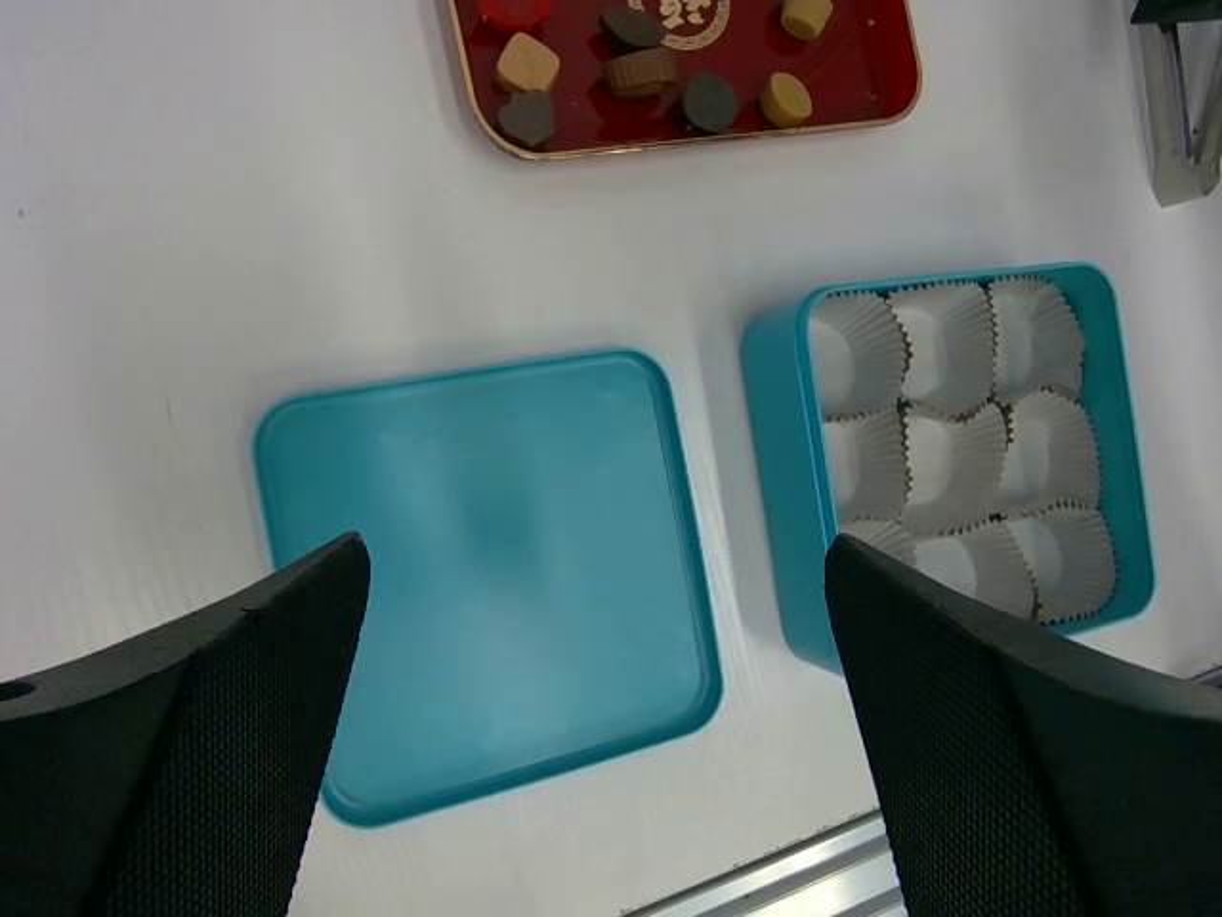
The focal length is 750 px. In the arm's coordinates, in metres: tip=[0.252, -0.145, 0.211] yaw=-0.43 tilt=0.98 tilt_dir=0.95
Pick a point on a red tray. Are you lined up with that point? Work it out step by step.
Red tray: pixel (860, 71)
Going straight down, the gripper lands at: (480, 533)
Offset right in the image ≈ 0.198 m
Offset up in the image ≈ 0.246 m
Image right, in the arm's axes = (cos(yaw), sin(yaw)) = (cos(-0.43), sin(-0.43)) = (0.909, -0.417)
Image up, in the arm's axes = (-sin(yaw), cos(yaw)) = (0.417, 0.909)
Move = offset right · image right + offset up · image up = 0.198 · (0.909, -0.417) + 0.246 · (0.417, 0.909) = (0.283, 0.141) m
Target = tip + move = (0.252, -0.145) + (0.283, 0.141) = (0.535, -0.004) m
Length of the move = √(0.283² + 0.141²) = 0.316 m
Lined up (within 0.02 m)? 0.316 ≥ 0.02, so no
